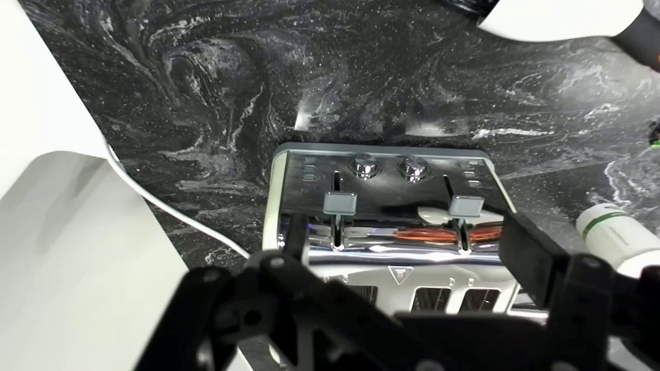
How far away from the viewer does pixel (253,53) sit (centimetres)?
around 40.3 cm
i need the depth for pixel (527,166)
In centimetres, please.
around 50.8 cm
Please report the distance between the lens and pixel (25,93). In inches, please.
around 27.8 in
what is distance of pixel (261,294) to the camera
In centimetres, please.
around 11.4 cm
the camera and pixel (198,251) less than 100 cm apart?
yes
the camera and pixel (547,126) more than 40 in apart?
no
